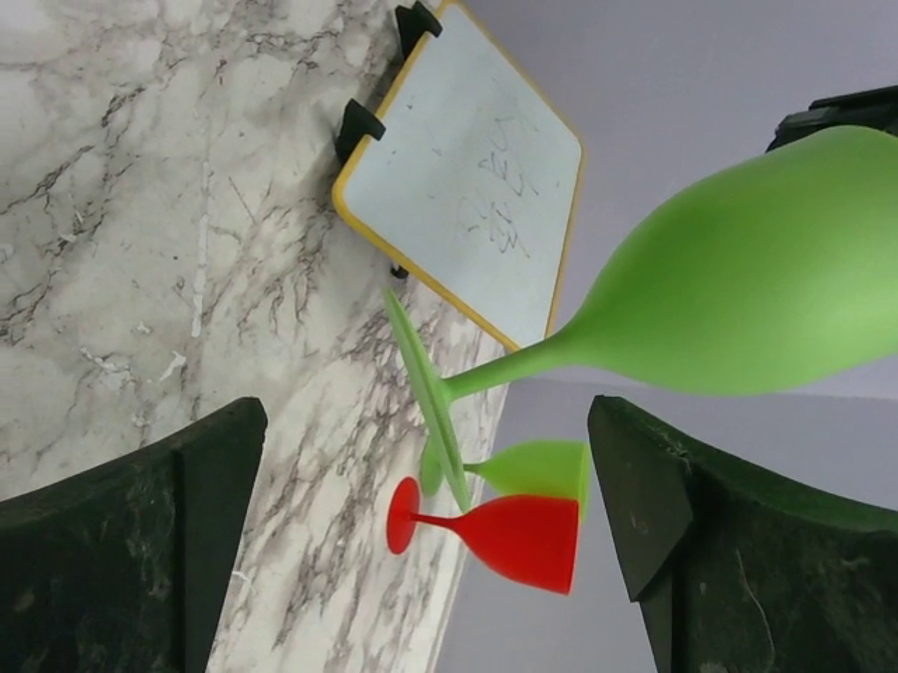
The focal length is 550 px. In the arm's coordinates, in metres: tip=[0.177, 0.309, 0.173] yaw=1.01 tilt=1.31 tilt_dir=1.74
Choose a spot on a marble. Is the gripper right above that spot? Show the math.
Marble: at (185, 274)
Going straight down, the gripper lands at: (17, 364)
Gap right in the image ~ 0.083 m
Gap up in the image ~ 0.027 m
Image right, in the arm's axes = (cos(yaw), sin(yaw)) = (cos(1.01), sin(1.01)) = (0.532, 0.847)
Image up, in the arm's axes = (-sin(yaw), cos(yaw)) = (-0.847, 0.532)
Move = gap right * image right + gap up * image up = 0.083 * (0.532, 0.847) + 0.027 * (-0.847, 0.532) = (0.021, 0.085) m
Goal = tip + move = (0.177, 0.309) + (0.021, 0.085) = (0.198, 0.394) m
Distance to move = sqrt(0.021**2 + 0.085**2) = 0.088 m
Lined up (within 0.02 m)? 0.088 >= 0.02, so no
